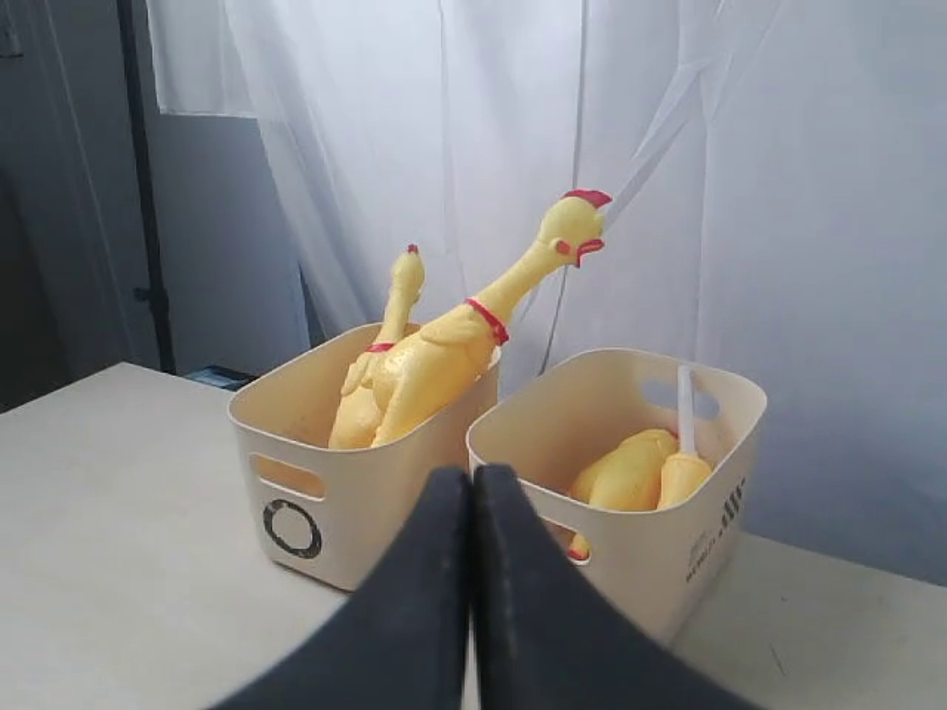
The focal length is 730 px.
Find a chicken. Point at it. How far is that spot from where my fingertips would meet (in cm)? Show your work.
Where the fingertips would meet: pixel (467, 517), depth ≈ 12.0 cm
Chicken: pixel (422, 376), depth ≈ 59.7 cm
Ahead = object depth − fingertip depth = 59.7 − 12.0 = 47.7 cm
Right of the fingertips ≈ -3.9 cm
Down from the fingertips ≈ 1.1 cm
Distance = √(ahead² + right² + down²) = √(47.7² + (-3.9)² + 1.1²) = 47.9 cm
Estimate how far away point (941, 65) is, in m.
0.575
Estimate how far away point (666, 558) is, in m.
0.485
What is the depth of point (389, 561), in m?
0.087
